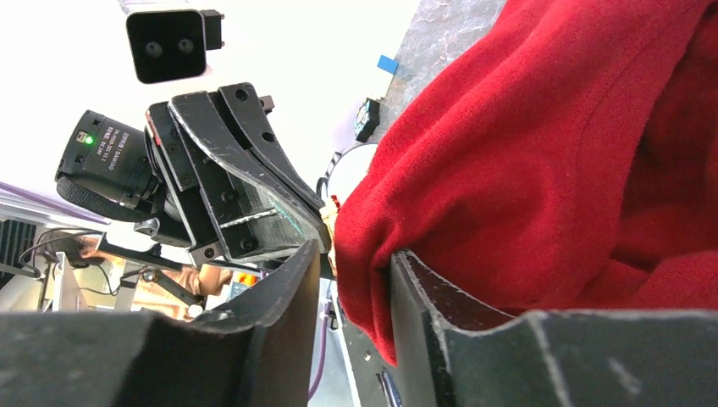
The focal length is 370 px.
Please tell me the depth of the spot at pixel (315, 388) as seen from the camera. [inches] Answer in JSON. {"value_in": 18.5}
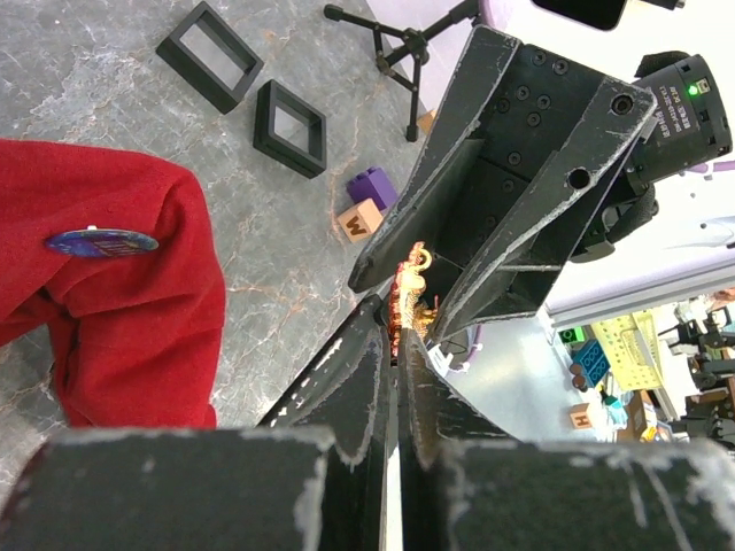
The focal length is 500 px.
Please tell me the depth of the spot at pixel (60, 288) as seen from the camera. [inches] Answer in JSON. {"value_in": 9.5}
